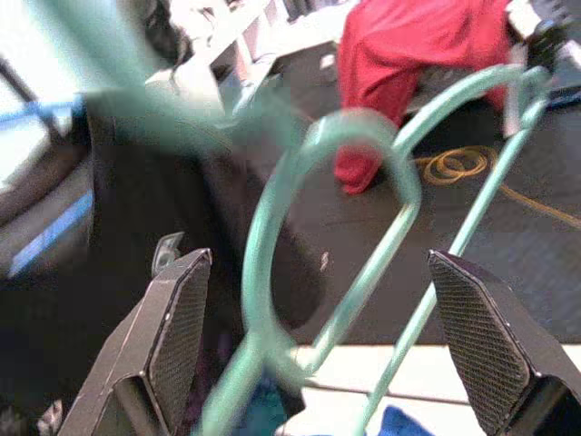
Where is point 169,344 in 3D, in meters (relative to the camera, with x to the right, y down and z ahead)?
(-0.025, 0.028, 0.076)

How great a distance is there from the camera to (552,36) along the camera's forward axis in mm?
881

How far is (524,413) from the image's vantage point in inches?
2.77

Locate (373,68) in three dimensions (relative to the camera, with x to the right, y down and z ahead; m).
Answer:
(0.237, -0.404, 1.057)

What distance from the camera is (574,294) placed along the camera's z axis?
787mm

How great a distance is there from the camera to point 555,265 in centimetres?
84.0

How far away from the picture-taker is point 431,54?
3.196 feet

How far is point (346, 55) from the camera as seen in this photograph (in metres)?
1.19

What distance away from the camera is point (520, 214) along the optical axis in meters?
0.95

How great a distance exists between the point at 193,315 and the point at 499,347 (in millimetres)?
69

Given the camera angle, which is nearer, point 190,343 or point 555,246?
point 190,343

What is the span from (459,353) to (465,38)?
3.503 feet

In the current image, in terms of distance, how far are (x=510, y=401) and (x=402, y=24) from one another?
111.0 centimetres

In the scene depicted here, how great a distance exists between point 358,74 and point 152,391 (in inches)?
45.47

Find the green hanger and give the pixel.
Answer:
(364, 226)

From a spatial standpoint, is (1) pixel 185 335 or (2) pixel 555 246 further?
(2) pixel 555 246

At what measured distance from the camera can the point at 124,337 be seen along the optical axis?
0.07m
